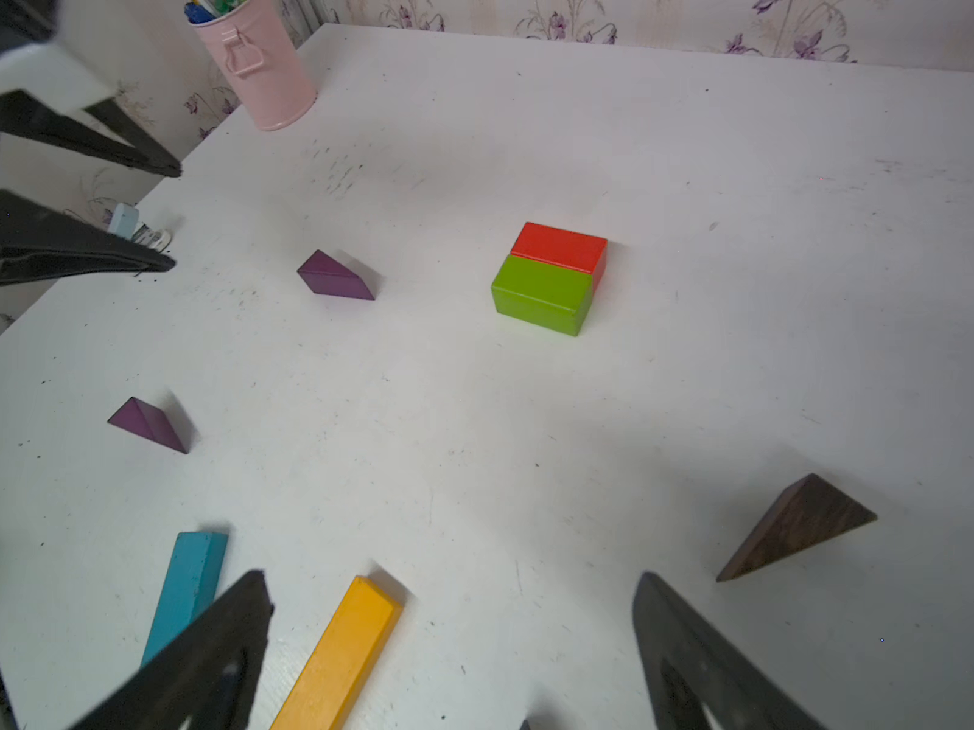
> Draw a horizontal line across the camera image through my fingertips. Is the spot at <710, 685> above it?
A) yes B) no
B) no
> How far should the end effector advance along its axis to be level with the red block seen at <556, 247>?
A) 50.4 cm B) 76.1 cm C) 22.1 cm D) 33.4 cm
C) 22.1 cm
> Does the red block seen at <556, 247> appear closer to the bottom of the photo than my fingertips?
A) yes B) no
B) no
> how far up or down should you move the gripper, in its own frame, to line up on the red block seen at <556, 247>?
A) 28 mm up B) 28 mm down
A) 28 mm up
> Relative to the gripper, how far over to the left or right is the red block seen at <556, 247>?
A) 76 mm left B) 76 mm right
B) 76 mm right
